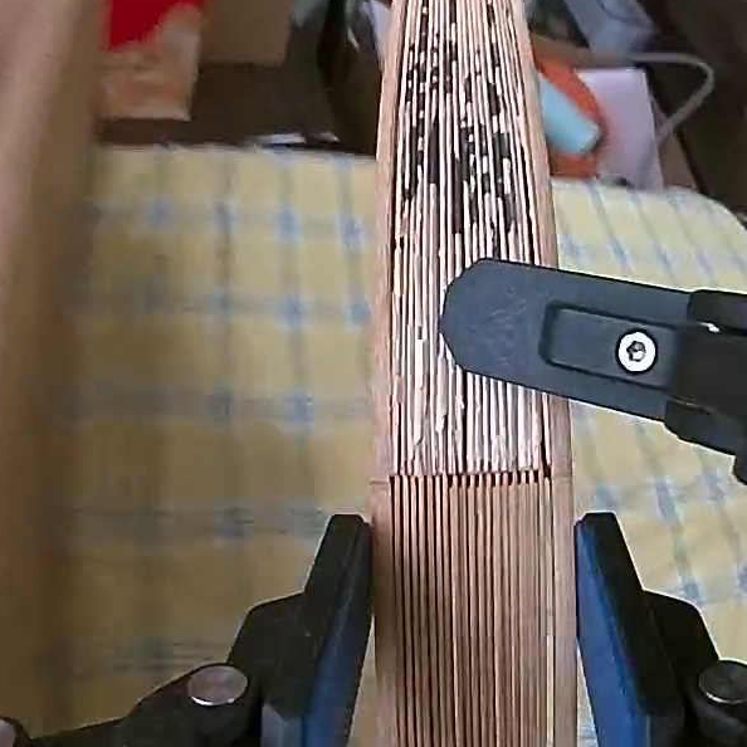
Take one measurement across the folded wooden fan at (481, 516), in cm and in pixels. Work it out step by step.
True size ≈ 3.2 cm
Edges: (372, 518), (574, 516)
Size in the image = √((574 − 372)² + (518 − 516)²) = 202 px
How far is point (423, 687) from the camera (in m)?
0.11
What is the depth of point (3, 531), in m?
0.14
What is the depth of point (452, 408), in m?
0.13
